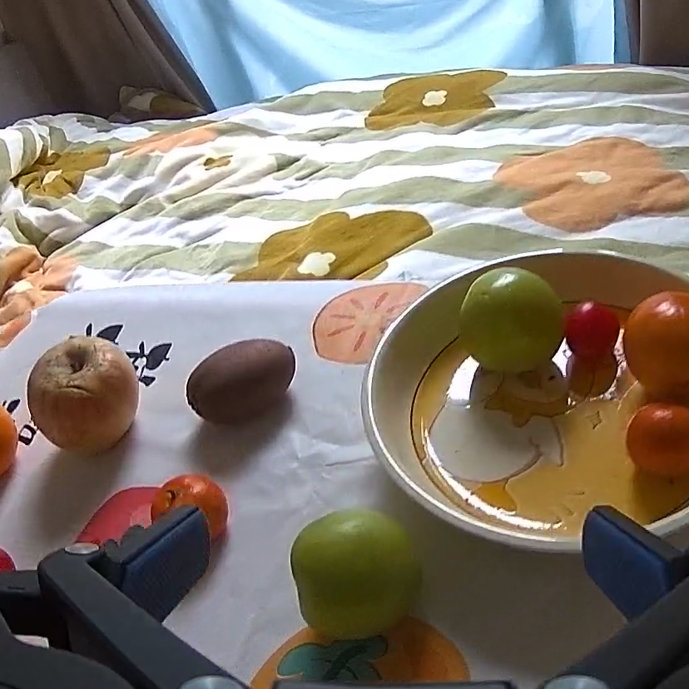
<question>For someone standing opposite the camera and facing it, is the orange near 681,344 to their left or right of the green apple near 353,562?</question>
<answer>left</answer>
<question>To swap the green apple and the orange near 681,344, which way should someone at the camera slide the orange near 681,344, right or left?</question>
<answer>left</answer>
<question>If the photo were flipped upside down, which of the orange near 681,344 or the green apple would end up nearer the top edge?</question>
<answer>the green apple</answer>
